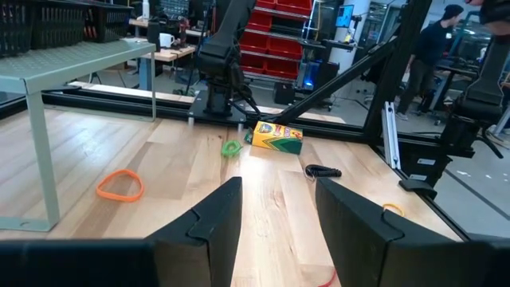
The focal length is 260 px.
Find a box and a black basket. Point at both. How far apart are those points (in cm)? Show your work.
Box: pixel (279, 138), depth ≈ 49.9 cm
Black basket: pixel (13, 47), depth ≈ 24.4 cm
Difference across the image ≈ 28.6 cm
Depth difference = 49.9 - 24.4 = 25.5 cm
Total distance = √(difference across the image² + depth difference²) = √(28.6² + 25.5²) = 38.3 cm
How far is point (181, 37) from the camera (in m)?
2.042
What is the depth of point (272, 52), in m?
3.673
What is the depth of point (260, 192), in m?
0.372
